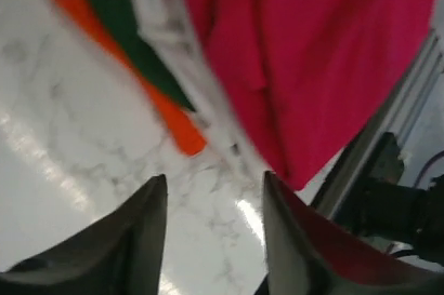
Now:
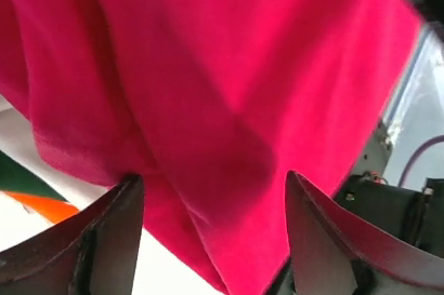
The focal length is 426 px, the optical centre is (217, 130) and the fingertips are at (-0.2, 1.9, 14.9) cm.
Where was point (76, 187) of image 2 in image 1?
[207, 98]
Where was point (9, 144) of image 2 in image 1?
[174, 59]
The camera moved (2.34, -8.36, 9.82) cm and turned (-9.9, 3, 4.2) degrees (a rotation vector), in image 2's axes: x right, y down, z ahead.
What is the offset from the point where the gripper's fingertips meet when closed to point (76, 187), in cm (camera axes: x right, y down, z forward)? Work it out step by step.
Same point in image 1: (207, 98)
Lens distortion: small
Without the rotation = (207, 98) rotated by (9.9, -3, -4.2) degrees = (179, 24)
Disparity in y = 24 − 187 = -163 px
Pixels from centre = 24 − 130 = -106 px
Depth = (focal length × move down − pixels from centre × move ahead) ÷ disparity = (426 × (-8.36) − (-106) × 9.82) ÷ (-163) = (-3561.36 − (-1040.92)) ÷ (-163) = -2520.44 ÷ (-163) = 15.5 cm
Right of the camera = (x − centre x) × depth ÷ focal length = (76 − 217) × 15.5 ÷ 426 = -5.1 cm
Down from the camera = (y − centre y) × depth ÷ focal length = (187 − 130) × 15.5 ÷ 426 = 2.1 cm
Offset = (right, down, depth) − fingertips = (-5.1, 2.1, 15.5) − (-0.2, 1.9, 14.9) = (-4.9, 0.2, 0.6) cm
Between the fingers? maybe
